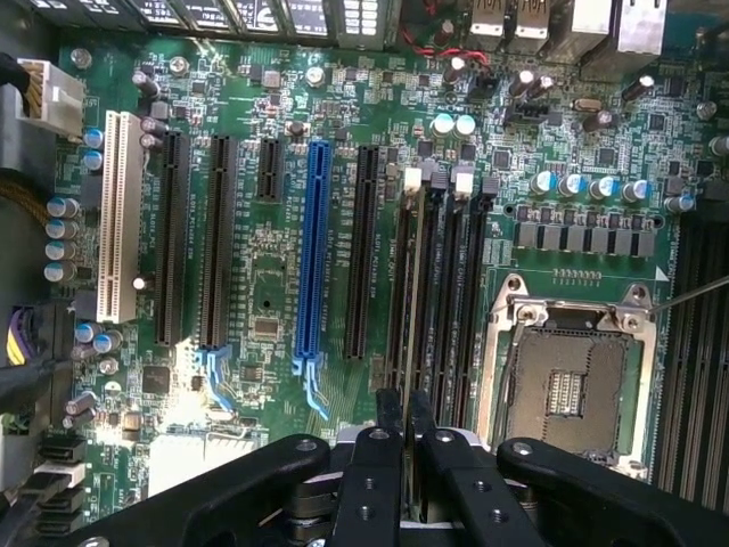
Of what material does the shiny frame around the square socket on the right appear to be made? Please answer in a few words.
Silver-coloured metal
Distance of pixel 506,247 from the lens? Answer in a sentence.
Pixel 506,247 has a depth from the camera of 196 mm.
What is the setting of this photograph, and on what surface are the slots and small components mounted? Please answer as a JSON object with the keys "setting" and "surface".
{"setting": "inside of a computer", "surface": "green circuit board"}
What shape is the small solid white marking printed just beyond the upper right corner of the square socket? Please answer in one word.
Triangle
